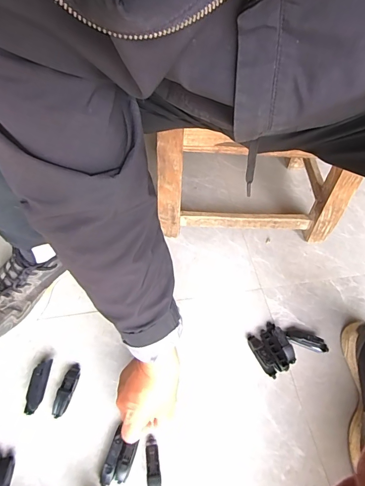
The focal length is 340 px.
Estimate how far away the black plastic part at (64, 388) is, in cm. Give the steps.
Opposite edges: (77, 363), (54, 418)
Actual size ≈ 9.9 cm
Apparent size = √((77 - 54)² + (418 - 363)²) = 60 px
Depth = focal length × actual size / apparent size = 340 × 9.9 / 60 = 56.1 cm
